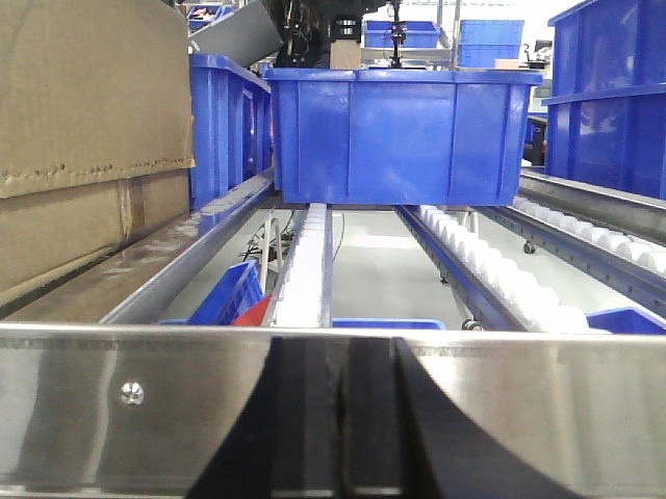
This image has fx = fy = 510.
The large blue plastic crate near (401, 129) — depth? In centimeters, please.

Around 66.9 centimeters.

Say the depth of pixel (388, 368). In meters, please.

Around 0.096 meters.

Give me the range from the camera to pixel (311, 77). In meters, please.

Around 0.648 meters.

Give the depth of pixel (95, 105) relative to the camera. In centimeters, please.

Around 34.4 centimeters.

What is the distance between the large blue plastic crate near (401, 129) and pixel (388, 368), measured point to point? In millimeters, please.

Around 599 millimeters.

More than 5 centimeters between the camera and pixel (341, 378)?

Yep.

